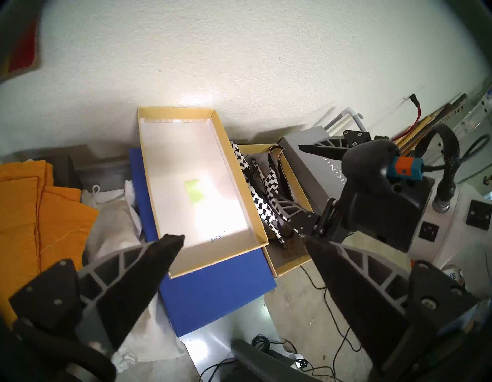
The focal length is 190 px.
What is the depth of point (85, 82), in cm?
21.4
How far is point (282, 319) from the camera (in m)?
1.232
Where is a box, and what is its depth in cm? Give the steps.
Position in the image: (199, 191)
Edge pixels: (149, 194), (240, 169)
Size in the image = sqrt((240 - 149)^2 + (194 - 169)^2) = 94 px
True size: about 15.7 cm
Distance from the camera = focal length * true size / size in the image = 190 * 15.7 / 94 = 31.7 cm
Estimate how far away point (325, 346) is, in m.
1.305
